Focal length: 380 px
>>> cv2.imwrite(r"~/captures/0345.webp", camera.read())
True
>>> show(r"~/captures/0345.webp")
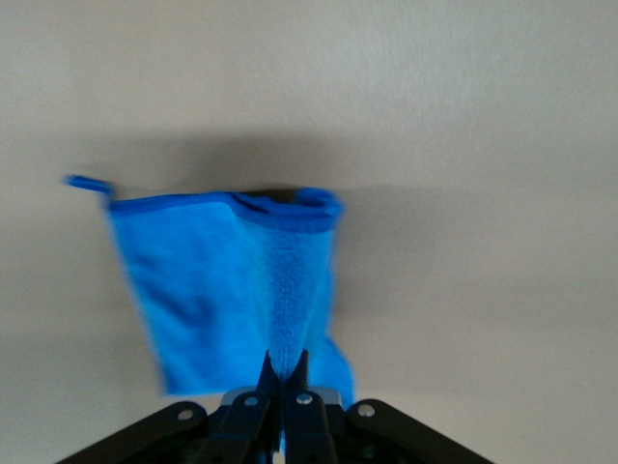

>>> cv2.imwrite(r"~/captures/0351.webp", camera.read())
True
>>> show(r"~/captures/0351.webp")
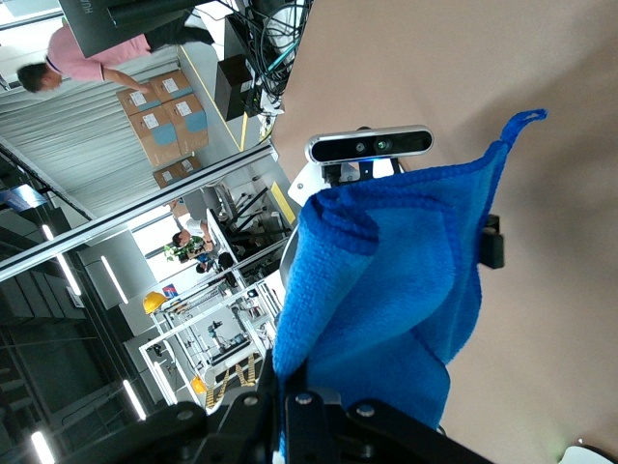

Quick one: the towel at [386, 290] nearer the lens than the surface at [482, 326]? Yes.
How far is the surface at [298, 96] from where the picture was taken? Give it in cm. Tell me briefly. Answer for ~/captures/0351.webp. 97.2 cm from the camera.
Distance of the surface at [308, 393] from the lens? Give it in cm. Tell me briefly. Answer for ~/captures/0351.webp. 11.9 cm, roughly.
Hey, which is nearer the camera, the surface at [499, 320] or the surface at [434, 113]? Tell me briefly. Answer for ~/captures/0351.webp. The surface at [434, 113].
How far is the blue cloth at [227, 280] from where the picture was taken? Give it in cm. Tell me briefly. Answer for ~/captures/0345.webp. 23.5 cm, roughly.
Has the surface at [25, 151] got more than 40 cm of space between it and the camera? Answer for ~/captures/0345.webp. No.
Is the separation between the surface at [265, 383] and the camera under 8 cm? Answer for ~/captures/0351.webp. No.
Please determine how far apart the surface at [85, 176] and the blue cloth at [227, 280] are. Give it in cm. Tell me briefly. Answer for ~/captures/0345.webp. 10.9 cm
